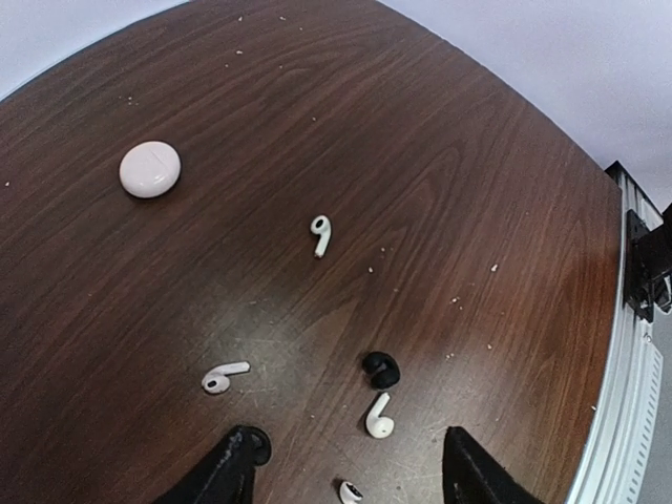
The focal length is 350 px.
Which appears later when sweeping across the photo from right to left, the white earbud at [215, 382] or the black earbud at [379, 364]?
the white earbud
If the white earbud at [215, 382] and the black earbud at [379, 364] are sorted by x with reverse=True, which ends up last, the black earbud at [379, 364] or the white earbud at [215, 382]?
the white earbud
